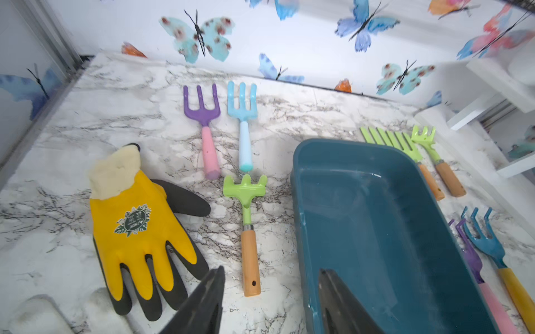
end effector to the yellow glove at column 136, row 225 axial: 12.9 cm
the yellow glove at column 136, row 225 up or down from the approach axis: Down
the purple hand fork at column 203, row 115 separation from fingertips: 35.7 cm
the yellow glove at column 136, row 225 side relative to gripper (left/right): Left
